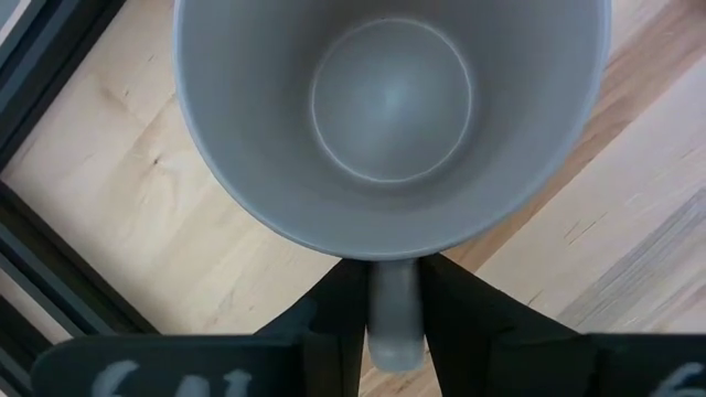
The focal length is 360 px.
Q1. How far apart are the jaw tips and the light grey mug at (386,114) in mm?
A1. approx. 55 mm

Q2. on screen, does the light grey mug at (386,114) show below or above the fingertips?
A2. above

